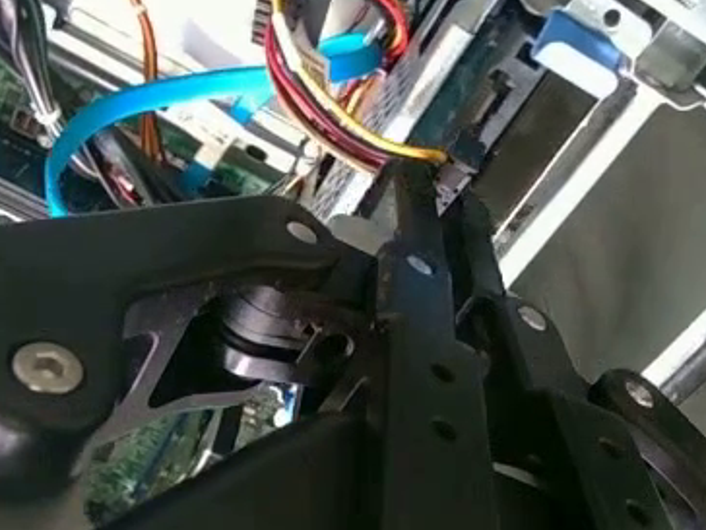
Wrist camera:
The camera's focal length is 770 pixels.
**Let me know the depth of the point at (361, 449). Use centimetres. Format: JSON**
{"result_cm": 8.2}

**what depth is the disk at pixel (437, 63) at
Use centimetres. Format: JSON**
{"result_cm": 16.1}

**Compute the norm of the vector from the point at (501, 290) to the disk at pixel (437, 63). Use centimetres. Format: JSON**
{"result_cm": 5.6}

